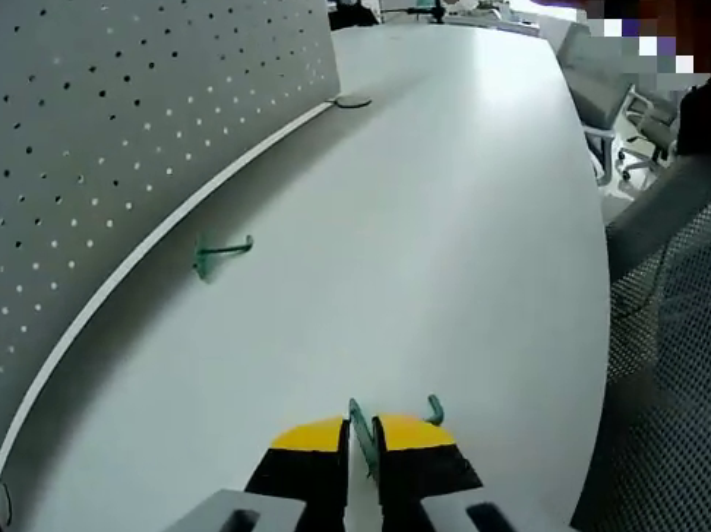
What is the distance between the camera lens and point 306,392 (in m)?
0.150

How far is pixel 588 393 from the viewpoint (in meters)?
0.121

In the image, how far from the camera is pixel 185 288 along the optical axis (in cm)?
21.1

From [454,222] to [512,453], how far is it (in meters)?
0.159

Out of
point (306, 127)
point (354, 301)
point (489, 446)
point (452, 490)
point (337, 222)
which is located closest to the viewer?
point (452, 490)

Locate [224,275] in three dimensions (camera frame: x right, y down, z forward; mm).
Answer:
(-96, 7, 213)

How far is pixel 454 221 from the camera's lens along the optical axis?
0.218m

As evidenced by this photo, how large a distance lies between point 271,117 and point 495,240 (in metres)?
0.289

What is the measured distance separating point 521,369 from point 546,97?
0.496 m

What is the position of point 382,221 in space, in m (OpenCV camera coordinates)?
(0.020, -0.033, 0.228)

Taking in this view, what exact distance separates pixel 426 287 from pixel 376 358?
54mm

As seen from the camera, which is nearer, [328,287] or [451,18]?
[328,287]

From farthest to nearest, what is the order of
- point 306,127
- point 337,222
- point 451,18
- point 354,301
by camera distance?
point 451,18 → point 306,127 → point 337,222 → point 354,301

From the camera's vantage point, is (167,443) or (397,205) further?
(397,205)

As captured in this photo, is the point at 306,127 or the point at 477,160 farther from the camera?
the point at 306,127

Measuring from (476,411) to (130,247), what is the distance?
0.985 feet

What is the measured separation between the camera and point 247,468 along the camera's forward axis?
0.405ft

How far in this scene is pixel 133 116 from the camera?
0.192 meters

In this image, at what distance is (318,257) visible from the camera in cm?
21.2

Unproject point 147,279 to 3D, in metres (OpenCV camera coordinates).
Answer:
(-0.180, 0.011, 0.224)

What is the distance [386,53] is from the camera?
0.690 meters

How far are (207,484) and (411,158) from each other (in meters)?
0.303

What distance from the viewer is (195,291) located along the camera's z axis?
20.7 centimetres
